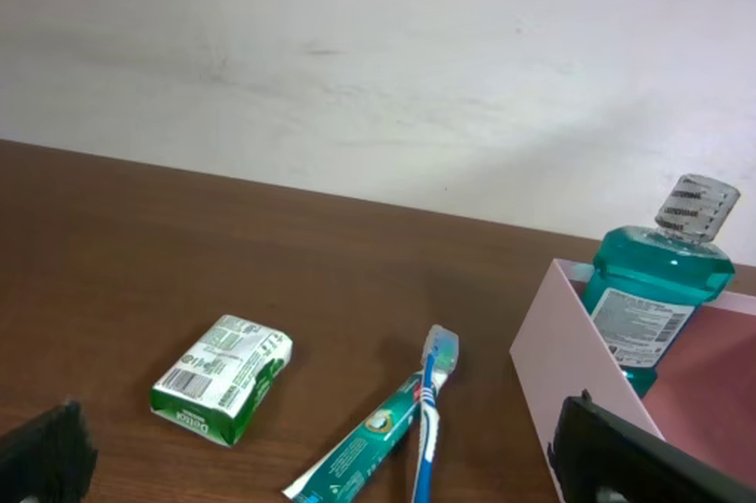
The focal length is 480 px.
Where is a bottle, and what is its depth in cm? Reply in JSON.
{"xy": [666, 271], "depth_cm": 30.3}
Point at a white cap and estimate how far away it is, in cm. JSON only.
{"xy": [702, 200], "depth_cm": 27.9}
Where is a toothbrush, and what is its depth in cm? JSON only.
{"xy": [438, 358], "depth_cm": 33.4}
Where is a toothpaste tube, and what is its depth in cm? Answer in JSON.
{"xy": [323, 490], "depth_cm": 25.7}
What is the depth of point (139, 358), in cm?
32.8
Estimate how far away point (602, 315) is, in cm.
33.3
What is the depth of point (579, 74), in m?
0.537
